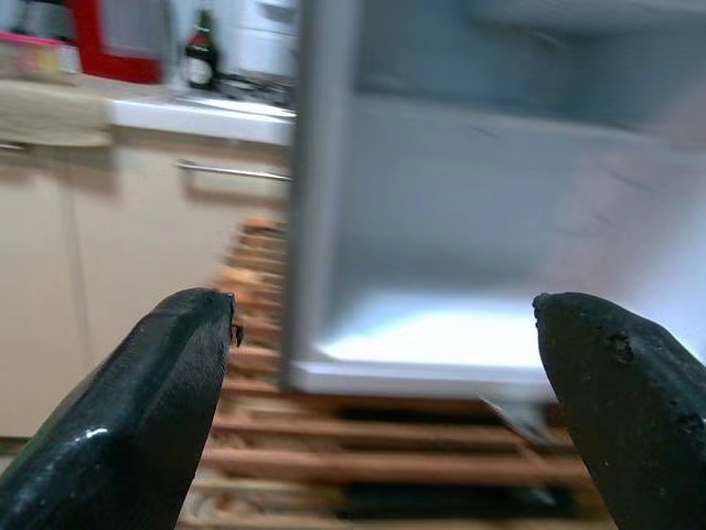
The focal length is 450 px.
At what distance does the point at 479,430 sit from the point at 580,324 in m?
0.319

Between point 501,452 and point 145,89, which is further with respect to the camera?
point 145,89

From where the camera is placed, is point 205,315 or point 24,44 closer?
point 205,315

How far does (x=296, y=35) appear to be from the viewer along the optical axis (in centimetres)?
26.2

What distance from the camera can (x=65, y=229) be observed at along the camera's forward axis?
750 millimetres

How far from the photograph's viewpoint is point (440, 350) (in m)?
0.393

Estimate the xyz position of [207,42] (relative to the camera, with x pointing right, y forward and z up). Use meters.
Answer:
(-0.338, 1.033, 0.501)

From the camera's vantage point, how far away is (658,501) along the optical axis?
0.065 metres

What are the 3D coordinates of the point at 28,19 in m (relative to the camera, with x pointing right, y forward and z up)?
(-0.697, 0.958, 0.511)

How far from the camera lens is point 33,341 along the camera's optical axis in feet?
2.765

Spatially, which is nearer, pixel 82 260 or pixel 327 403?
pixel 327 403

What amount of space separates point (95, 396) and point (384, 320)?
1.215ft

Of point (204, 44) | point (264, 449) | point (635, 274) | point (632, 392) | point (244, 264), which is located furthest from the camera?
point (204, 44)

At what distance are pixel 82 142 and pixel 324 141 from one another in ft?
1.832

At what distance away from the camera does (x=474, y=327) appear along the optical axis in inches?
17.16

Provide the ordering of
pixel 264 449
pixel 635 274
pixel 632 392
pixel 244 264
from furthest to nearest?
pixel 244 264, pixel 635 274, pixel 264 449, pixel 632 392

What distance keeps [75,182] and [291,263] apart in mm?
579

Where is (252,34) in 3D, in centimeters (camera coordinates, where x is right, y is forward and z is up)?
(-20.9, 91.6, 46.0)

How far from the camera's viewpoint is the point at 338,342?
38.2 centimetres

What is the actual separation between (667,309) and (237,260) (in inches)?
19.35

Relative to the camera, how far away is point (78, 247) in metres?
0.766

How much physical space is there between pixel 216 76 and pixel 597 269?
937 millimetres

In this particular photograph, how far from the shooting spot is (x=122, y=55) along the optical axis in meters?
0.940
